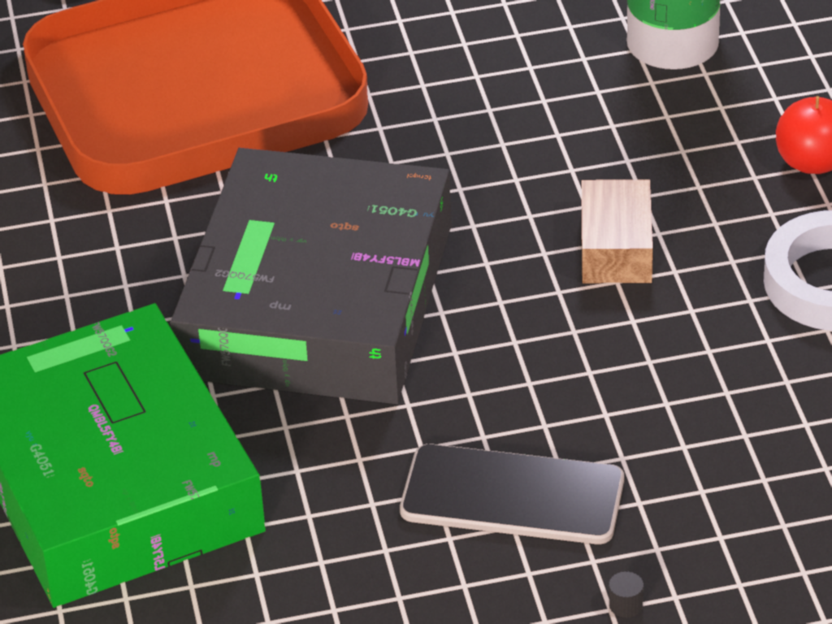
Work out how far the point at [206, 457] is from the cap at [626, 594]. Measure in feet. 1.0 ft
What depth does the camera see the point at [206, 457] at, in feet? 6.7 ft
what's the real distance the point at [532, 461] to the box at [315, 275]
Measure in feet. 0.7 ft
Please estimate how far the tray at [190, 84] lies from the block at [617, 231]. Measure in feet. 1.4 ft
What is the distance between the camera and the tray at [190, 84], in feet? 8.0 ft
